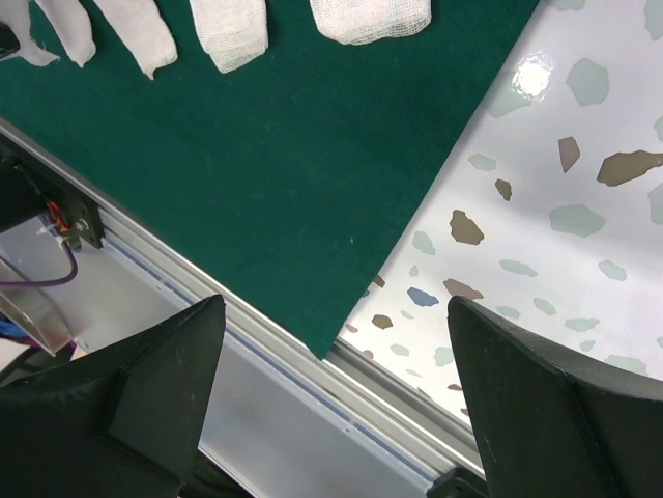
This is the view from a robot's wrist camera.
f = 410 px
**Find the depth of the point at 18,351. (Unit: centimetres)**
Approx. 211.5 cm.

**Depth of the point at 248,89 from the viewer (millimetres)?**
Approx. 212 mm.

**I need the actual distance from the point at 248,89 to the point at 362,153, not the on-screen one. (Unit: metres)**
Approx. 0.071 m.

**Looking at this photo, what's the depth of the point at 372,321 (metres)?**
Approx. 0.273 m.

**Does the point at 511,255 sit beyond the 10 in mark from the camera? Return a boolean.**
False

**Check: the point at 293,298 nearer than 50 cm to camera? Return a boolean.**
True

